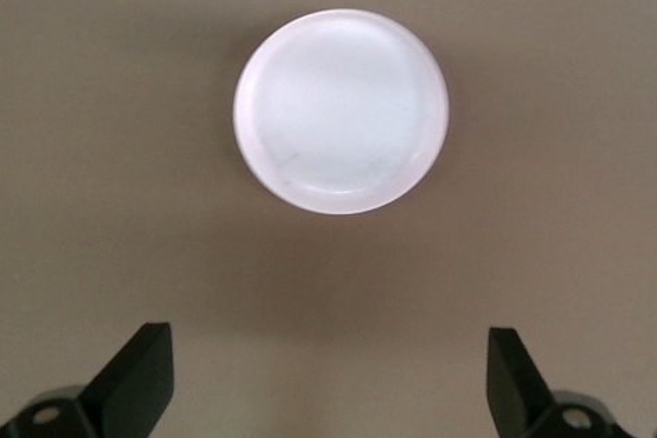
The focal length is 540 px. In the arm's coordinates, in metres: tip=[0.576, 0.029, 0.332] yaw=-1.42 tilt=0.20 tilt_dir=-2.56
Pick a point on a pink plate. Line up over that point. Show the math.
Pink plate: pixel (341, 113)
Where the gripper would land: (322, 103)
Gap right in the image ≈ 0.016 m
Gap up in the image ≈ -0.009 m
Image right, in the arm's axes = (cos(yaw), sin(yaw)) = (cos(-1.42), sin(-1.42)) = (0.150, -0.989)
Image up, in the arm's axes = (-sin(yaw), cos(yaw)) = (0.989, 0.150)
Move = gap right * image right + gap up * image up = 0.016 * (0.150, -0.989) + (-0.009) * (0.989, 0.150) = (-0.007, -0.017) m
Goal = tip + move = (0.576, 0.029) + (-0.007, -0.017) = (0.569, 0.012) m
Length of the move = sqrt((-0.007)^2 + (-0.017)^2) = 0.018 m
Lined up already (within 0.02 m)? 0.018 < 0.02, so yes
